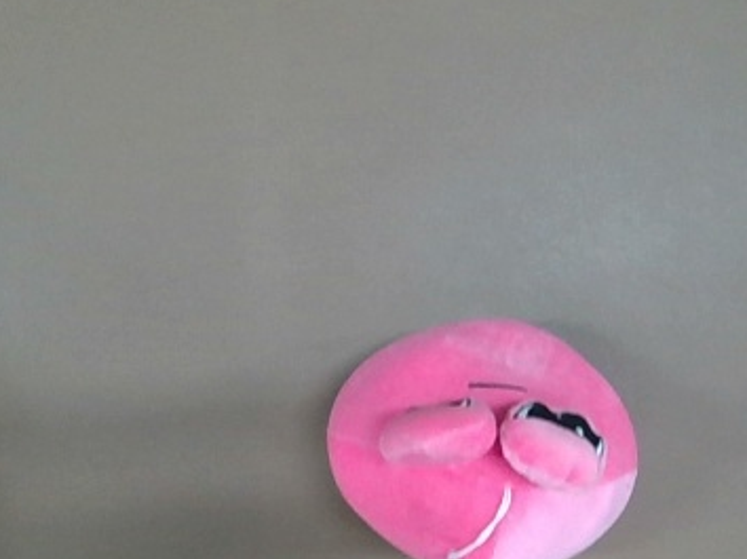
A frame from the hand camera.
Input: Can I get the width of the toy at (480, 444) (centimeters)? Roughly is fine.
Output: Approx. 17 cm.
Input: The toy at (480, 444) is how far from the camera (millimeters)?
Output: Approx. 405 mm.
